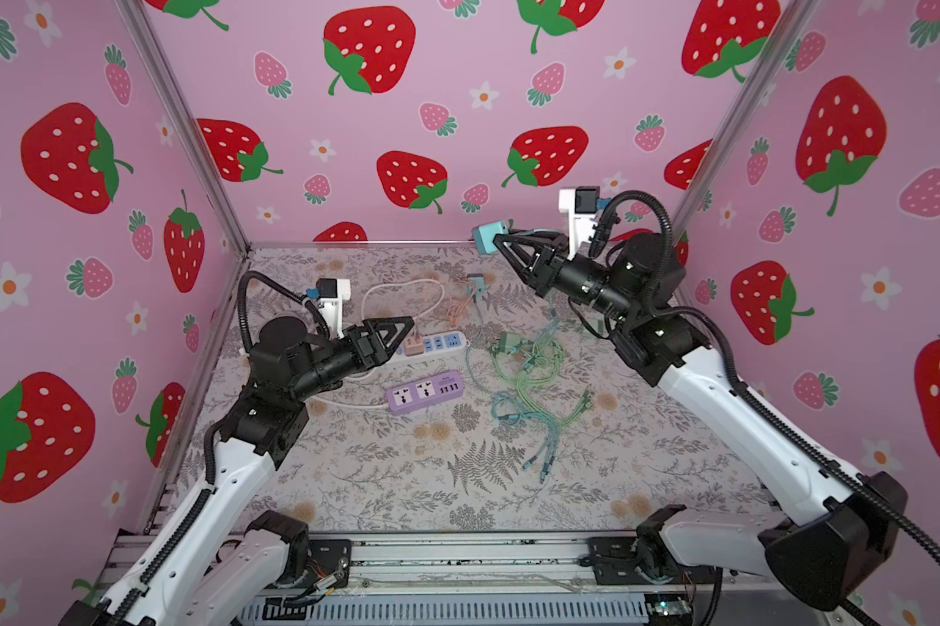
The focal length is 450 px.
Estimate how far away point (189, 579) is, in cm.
42.8
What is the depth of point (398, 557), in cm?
77.1
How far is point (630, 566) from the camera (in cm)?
74.2
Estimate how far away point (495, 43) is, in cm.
87.8
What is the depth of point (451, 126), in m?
1.017
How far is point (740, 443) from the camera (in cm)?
46.6
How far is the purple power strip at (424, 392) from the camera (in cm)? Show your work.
Physical span ≈ 16.6 cm
Opposite edges: (386, 403), (463, 382)
Apparent span = √((463 - 386)² + (403 - 382)²) = 80 px
Distance from the camera = focal length · physical span / apparent span = 450 · 16.6 / 80 = 93.4 cm
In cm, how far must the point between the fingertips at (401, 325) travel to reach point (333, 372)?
13.6
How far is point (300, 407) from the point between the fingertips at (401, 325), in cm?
20.4
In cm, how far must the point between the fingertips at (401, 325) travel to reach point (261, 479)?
28.8
